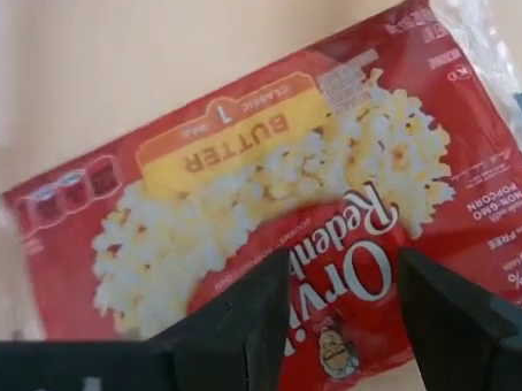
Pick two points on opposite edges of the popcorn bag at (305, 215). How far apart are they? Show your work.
Physical size: about 9.7 cm
Endpoints: (240, 81), (381, 371)
Size in pixels = sqrt((381 - 240)^2 + (371 - 81)^2) = 322 px
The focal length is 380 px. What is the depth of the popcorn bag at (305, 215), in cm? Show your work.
Depth = focal length * physical size / size in pixels = 380 * 9.7 / 322 = 11.4 cm
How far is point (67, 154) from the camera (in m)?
0.134
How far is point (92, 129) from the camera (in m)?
0.136
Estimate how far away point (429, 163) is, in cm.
11.2
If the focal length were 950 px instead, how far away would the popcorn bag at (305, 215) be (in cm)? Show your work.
Depth = focal length * physical size / size in pixels = 950 * 9.7 / 322 = 28.6 cm
